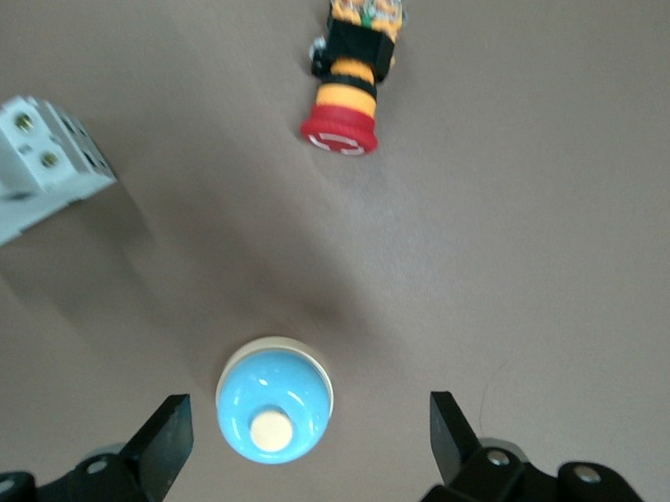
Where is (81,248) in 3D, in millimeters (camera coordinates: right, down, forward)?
(-133, -2, 209)

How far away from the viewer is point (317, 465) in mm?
235

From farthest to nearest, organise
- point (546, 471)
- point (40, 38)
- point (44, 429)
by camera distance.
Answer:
1. point (546, 471)
2. point (44, 429)
3. point (40, 38)

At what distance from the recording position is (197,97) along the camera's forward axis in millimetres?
205

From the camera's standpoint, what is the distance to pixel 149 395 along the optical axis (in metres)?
0.22

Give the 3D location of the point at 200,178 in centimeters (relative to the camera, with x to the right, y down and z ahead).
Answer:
(-7.1, -3.9, 21.0)

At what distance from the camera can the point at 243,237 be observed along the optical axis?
0.709 feet

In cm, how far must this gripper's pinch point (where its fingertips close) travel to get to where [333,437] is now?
8.5

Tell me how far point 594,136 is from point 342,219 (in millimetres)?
149

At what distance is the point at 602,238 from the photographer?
0.763 ft

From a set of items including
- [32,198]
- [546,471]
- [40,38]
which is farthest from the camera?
[546,471]

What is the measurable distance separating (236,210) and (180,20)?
0.321ft

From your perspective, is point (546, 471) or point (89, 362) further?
point (546, 471)

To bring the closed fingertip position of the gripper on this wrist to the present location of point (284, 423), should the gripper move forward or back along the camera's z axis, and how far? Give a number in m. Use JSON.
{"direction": "forward", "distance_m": 0.022}

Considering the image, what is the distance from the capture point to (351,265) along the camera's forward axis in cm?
22.3

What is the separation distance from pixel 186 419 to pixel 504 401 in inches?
7.21

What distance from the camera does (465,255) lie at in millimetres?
227

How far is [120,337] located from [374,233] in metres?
0.15

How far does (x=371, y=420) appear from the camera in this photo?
235mm

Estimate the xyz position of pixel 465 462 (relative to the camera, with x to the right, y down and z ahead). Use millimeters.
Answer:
(34, 56, 108)

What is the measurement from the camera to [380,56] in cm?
18.4

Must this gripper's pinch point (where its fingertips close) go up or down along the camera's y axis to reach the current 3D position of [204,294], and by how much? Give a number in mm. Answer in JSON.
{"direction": "up", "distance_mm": 37}

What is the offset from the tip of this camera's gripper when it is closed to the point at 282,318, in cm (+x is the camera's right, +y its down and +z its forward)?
(-2.0, -2.4, 5.9)

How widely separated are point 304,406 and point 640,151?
9.13 inches

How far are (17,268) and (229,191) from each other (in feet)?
0.38

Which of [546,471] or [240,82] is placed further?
[546,471]
